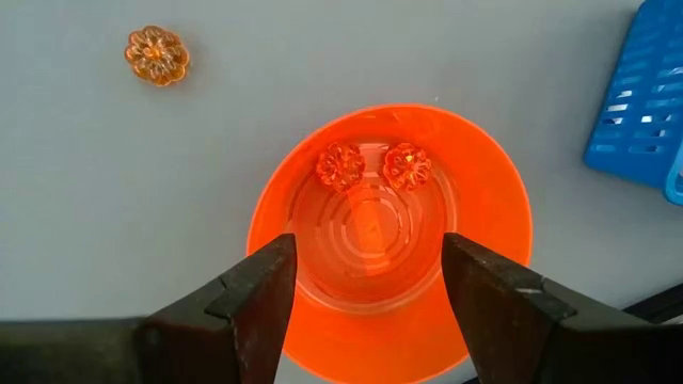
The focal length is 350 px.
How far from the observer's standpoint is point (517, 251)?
15.0 centimetres

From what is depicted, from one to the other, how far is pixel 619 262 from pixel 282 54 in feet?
0.756

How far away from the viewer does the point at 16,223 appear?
152 mm

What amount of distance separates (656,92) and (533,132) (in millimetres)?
51

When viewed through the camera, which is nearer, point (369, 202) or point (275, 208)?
point (275, 208)

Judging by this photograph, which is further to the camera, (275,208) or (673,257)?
(673,257)

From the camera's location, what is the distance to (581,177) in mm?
194

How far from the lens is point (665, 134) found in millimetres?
147

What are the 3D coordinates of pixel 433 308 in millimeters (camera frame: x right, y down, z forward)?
(48, 58, 173)

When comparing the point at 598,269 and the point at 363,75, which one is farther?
the point at 598,269

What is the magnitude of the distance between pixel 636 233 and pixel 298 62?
8.73 inches

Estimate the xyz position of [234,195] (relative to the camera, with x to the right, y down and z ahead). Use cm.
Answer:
(-4.9, 0.2, 16.5)

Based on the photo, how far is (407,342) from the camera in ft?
0.537

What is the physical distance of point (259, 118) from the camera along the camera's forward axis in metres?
0.161

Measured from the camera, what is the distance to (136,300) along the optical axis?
16.8cm

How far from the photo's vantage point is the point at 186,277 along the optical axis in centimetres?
17.0

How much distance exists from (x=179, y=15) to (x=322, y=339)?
15.5cm
